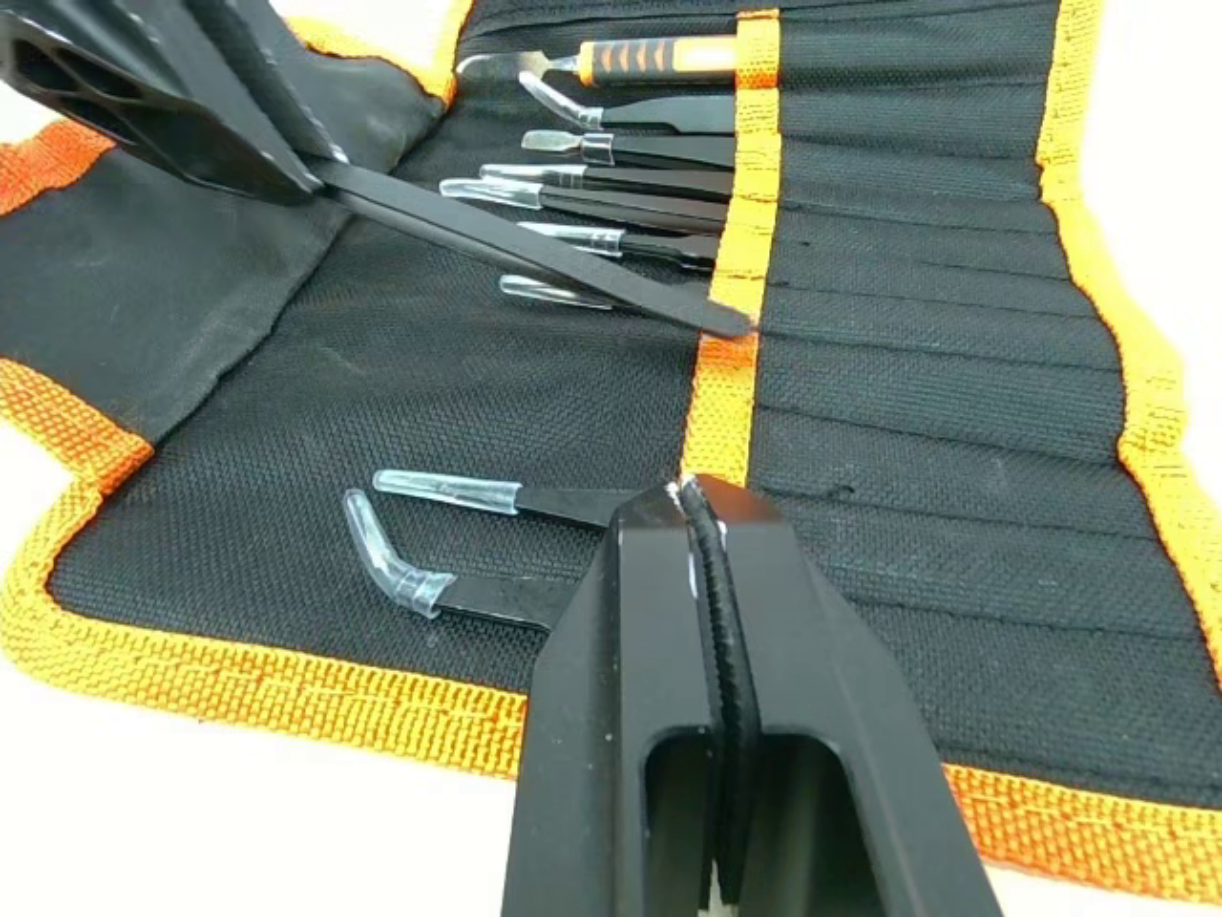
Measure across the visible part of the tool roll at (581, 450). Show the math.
Real size ≈ 16.5 cm
Opposite edges: (52, 450), (1116, 450)
Apparent size = 1116 - 52 = 1064 px
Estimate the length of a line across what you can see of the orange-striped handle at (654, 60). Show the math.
Real size ≈ 3.9 cm
Opposite edges: (579, 62), (733, 59)
Apparent size = √((733 - 579)² + (62 - 59)²) = 154 px
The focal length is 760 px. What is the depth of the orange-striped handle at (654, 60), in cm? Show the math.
Distance = focal length · real size / apparent size = 760 · 3.9 / 154 = 19.2 cm
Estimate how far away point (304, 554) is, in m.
0.11
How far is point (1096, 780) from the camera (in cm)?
8.5
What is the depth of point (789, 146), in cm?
17.7
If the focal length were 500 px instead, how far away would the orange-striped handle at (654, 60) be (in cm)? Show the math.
Distance = focal length · real size / apparent size = 500 · 3.9 / 154 = 12.7 cm
